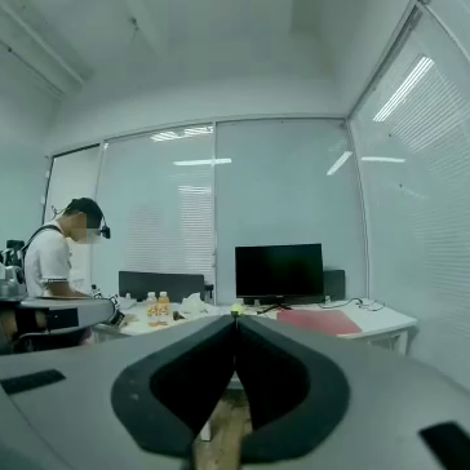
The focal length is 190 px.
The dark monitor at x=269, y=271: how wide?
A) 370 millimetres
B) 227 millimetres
A

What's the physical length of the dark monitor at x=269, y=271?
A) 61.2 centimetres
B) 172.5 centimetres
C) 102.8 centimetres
A

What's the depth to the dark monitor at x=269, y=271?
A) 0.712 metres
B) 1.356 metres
B

